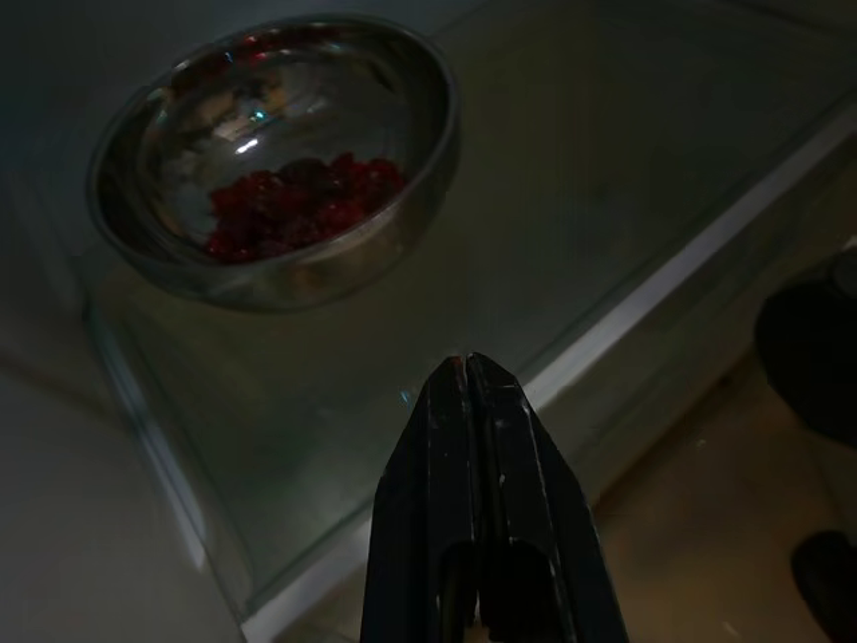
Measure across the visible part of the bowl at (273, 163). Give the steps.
Physical size ≈ 16.5 cm
Endpoints: (93, 163), (455, 163)
Size in the image = 455 - 93 = 362 px
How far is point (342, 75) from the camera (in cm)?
28.5
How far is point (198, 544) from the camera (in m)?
0.23
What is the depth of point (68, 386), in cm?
23.1
